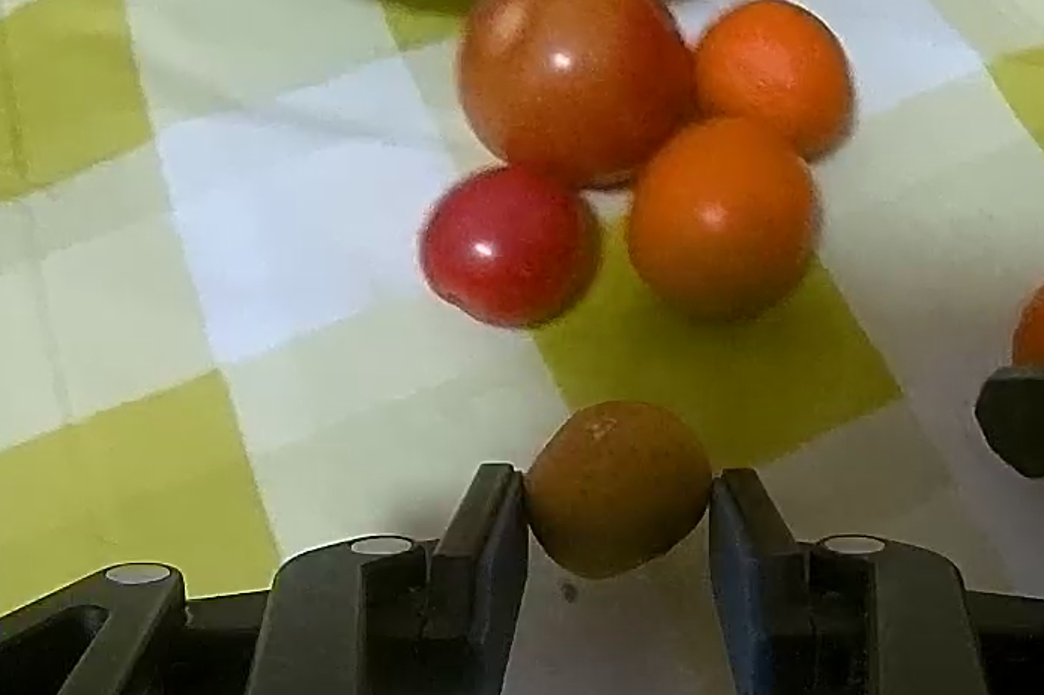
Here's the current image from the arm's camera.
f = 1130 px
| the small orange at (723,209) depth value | 7.6 inches |
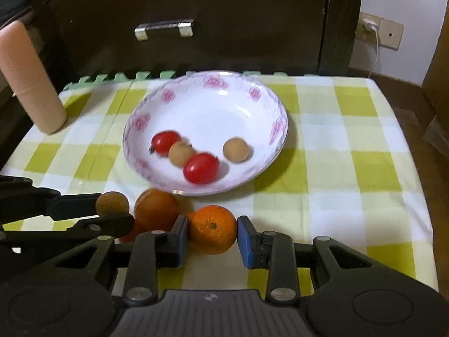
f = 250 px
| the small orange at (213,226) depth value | 5.4 inches |
